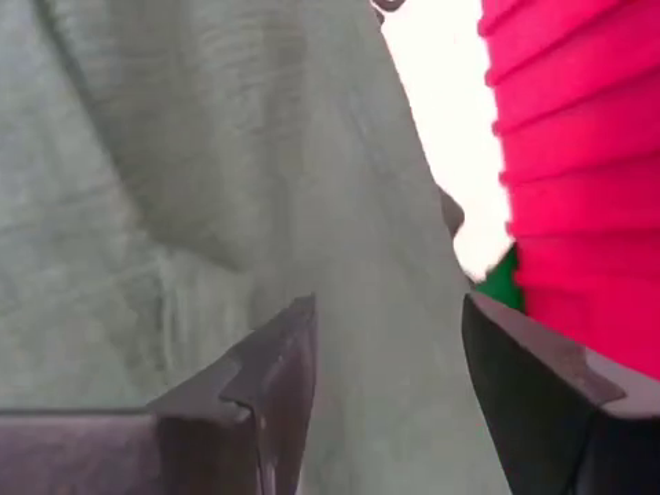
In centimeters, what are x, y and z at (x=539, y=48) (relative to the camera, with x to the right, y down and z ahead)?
(11.1, -10.5, 23.1)

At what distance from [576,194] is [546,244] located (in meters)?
0.039

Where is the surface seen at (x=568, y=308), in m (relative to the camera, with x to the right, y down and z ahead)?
(0.127, 0.032, 0.232)

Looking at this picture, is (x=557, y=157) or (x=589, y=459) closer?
(x=589, y=459)

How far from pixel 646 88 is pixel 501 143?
4.27 inches

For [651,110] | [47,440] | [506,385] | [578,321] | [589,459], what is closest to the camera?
[47,440]

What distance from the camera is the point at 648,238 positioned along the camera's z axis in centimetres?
18.0

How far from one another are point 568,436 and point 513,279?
23.7cm

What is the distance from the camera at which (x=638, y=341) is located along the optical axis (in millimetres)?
188

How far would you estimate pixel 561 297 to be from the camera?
0.780ft

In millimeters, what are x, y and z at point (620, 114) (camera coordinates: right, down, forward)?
(125, -57, 187)

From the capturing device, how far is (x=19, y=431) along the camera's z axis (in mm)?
36

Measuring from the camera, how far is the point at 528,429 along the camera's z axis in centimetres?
7.4

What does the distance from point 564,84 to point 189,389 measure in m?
0.230

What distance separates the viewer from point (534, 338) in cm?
7.8

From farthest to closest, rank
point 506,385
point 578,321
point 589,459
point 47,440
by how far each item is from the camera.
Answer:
point 578,321
point 506,385
point 589,459
point 47,440

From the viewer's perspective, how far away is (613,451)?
5.3 cm

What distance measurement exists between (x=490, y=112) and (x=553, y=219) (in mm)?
87

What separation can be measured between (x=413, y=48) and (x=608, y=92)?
11.9 centimetres

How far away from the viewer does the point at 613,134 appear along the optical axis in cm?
19.1

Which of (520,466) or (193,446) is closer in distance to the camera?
(193,446)

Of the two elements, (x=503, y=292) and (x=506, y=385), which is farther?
(x=503, y=292)

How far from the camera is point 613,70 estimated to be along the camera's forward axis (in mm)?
187
